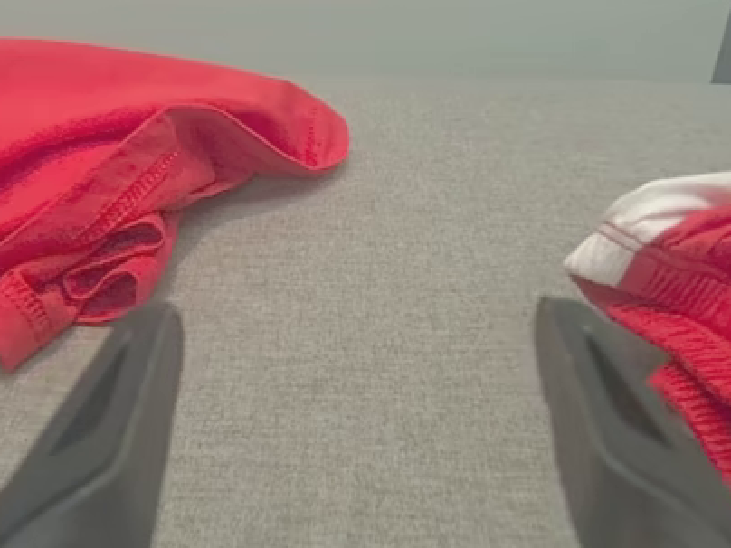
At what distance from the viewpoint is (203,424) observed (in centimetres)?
23.8

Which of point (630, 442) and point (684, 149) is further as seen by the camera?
point (684, 149)

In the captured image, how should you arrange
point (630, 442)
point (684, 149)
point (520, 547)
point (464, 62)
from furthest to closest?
point (464, 62) > point (684, 149) > point (520, 547) > point (630, 442)

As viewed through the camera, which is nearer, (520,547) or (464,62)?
(520,547)

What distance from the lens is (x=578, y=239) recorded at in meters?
0.31

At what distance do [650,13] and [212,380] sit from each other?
58.9cm

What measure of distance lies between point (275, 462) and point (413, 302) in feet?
0.24

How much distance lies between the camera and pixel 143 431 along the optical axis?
0.09 metres

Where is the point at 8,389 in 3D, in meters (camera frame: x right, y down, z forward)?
(-0.097, 0.032, 0.248)

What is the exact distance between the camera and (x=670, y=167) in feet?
1.18

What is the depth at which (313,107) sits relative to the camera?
1.131 ft

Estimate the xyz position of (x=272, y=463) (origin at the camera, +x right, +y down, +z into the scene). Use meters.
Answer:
(-0.023, 0.048, 0.229)

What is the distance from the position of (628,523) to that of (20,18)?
71.7 cm

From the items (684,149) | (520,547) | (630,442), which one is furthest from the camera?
(684,149)

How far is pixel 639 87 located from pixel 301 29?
13.57 inches

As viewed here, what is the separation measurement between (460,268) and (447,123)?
0.12 m

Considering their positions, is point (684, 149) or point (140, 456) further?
point (684, 149)

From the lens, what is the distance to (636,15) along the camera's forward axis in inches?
28.17

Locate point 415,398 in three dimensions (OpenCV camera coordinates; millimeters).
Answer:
(14, 34, 246)

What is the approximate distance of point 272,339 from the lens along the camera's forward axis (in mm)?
265

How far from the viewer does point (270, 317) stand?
0.27 meters

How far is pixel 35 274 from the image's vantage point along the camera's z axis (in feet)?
0.82

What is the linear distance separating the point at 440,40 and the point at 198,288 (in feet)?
1.61
